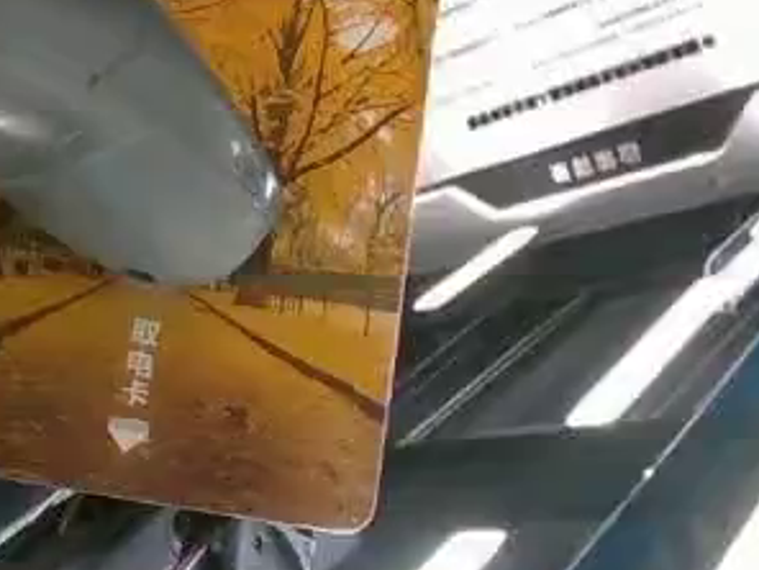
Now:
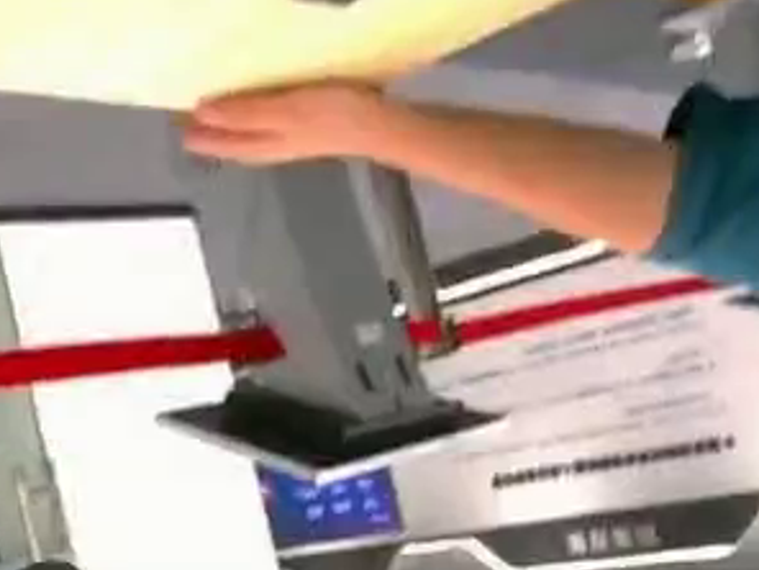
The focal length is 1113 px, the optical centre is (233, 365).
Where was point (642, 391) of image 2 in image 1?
[614, 0]
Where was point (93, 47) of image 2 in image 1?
out of view
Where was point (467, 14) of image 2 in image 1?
out of view
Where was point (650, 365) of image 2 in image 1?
out of view
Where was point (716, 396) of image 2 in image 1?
out of view
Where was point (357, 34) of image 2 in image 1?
out of view
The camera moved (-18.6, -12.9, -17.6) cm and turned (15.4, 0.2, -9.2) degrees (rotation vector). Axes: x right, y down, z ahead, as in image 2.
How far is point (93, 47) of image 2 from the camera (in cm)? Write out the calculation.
Same point in image 1: out of view, so can't triangulate
Estimated depth ≈ 58.7 cm
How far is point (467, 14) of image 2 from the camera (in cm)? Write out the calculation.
Same point in image 1: out of view, so can't triangulate
Estimated depth ≈ 68.5 cm
